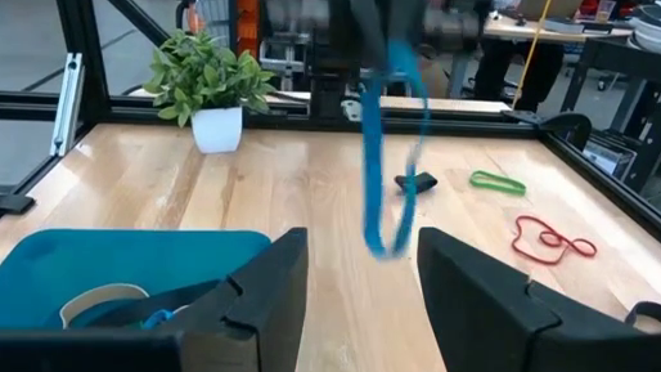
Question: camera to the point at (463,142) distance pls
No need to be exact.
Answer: 67 cm

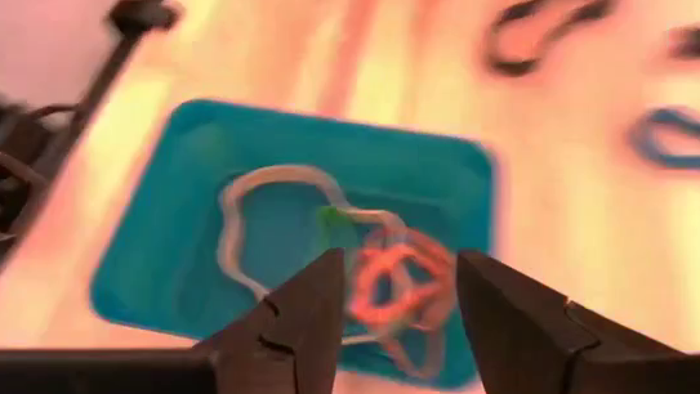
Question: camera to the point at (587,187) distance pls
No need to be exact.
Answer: 28 cm

